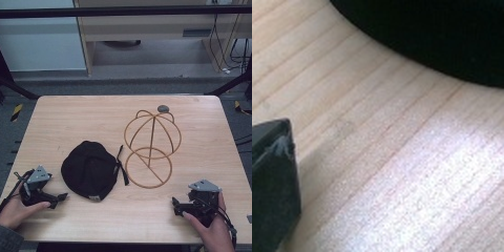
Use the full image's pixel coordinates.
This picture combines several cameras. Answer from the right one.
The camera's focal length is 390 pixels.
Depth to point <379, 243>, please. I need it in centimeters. Around 10.4 cm
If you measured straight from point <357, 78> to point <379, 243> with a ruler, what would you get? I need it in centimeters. Around 5.1 cm
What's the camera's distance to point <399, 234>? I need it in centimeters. Around 10.5 cm
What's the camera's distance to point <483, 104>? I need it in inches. Around 4.6 in
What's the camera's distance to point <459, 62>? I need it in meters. Around 0.117 m
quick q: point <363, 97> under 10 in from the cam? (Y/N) Y
